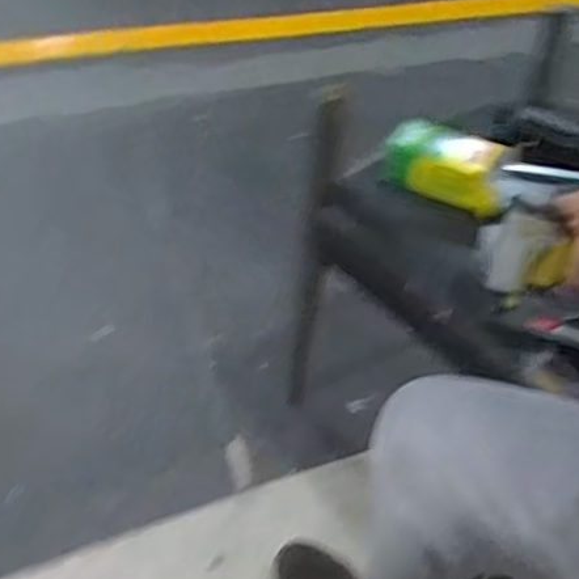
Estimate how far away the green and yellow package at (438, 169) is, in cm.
91.7
